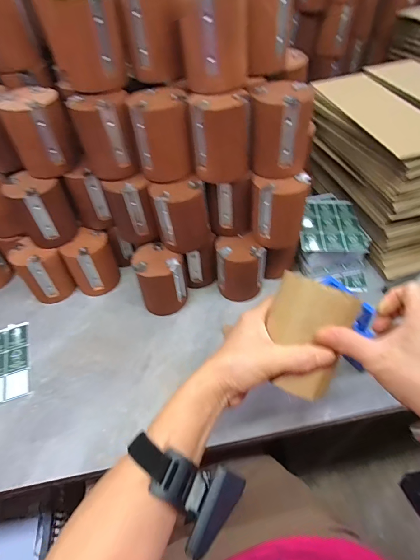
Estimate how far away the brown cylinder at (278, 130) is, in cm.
45.6
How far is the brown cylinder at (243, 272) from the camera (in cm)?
56.2
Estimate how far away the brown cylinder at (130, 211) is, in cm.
52.1
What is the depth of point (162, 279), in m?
0.516
